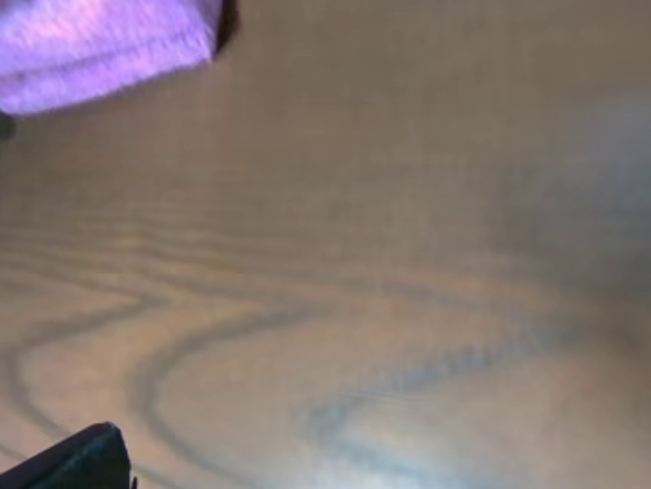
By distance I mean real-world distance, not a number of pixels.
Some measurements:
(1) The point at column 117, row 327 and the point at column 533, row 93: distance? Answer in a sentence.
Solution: The actual distance between the point at column 117, row 327 and the point at column 533, row 93 is close to 22.5 centimetres.
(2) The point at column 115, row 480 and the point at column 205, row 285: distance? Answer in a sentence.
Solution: The actual distance between the point at column 115, row 480 and the point at column 205, row 285 is close to 18.9 centimetres.
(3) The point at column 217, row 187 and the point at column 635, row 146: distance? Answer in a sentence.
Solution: The actual distance between the point at column 217, row 187 and the point at column 635, row 146 is close to 19.1 centimetres.
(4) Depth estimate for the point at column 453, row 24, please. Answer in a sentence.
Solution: In this image, the depth of the point at column 453, row 24 is roughly 25.9 centimetres.
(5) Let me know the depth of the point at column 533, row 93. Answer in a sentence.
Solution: In camera coordinates, the point at column 533, row 93 has a depth of 23.2 centimetres.
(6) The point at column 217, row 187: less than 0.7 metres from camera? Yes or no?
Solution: yes
